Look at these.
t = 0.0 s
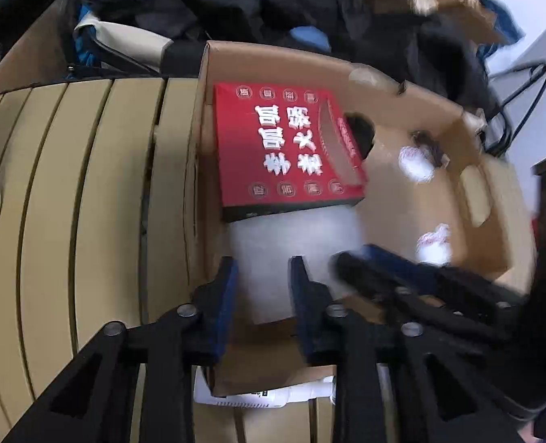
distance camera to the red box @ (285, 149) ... 16.5 centimeters
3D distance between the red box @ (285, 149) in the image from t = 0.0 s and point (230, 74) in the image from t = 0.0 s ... 7.3 centimeters
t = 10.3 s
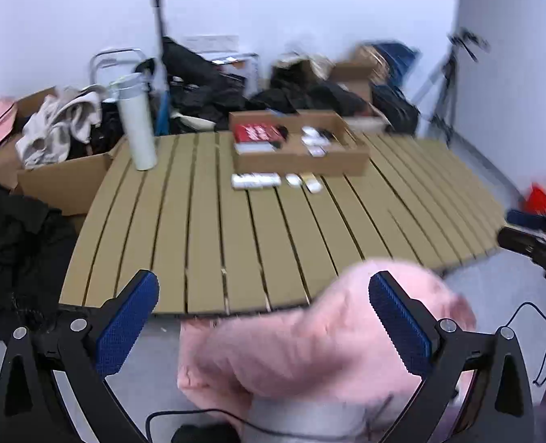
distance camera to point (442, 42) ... 94.7 centimeters
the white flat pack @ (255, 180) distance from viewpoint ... 48.4 centimeters
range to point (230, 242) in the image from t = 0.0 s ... 13.3 centimeters
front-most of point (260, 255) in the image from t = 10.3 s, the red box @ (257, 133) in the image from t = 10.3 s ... point (260, 255) in the image from t = 10.3 s
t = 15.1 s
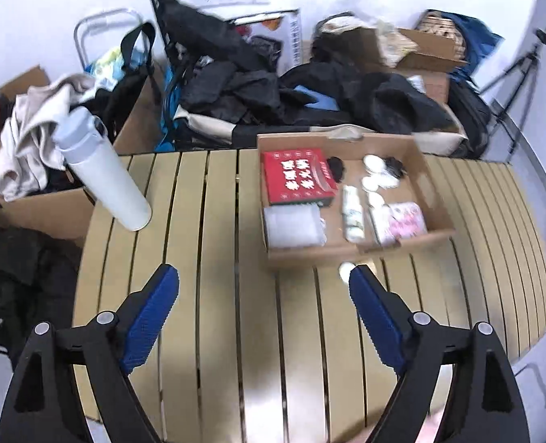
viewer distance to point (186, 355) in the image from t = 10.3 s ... 30.7 centimeters
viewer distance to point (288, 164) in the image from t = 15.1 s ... 40.7 centimeters
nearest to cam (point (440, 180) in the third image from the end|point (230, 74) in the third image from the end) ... point (230, 74) in the third image from the end
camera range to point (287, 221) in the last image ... 35.2 centimeters
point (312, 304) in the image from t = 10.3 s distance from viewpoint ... 33.9 centimeters
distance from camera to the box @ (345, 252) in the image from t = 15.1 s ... 30.8 centimeters
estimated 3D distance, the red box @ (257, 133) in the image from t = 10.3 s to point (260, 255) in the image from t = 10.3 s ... 34.4 centimeters
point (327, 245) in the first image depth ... 14.6 centimeters
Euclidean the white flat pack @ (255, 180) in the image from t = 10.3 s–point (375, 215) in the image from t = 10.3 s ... 25.3 centimeters
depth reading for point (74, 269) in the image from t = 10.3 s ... 32.4 centimeters
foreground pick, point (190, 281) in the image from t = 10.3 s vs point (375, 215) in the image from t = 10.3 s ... point (190, 281) in the image from t = 10.3 s
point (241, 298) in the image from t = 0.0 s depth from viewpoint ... 13.1 centimeters
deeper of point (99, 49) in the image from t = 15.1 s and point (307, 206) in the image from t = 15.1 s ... point (99, 49) in the image from t = 15.1 s
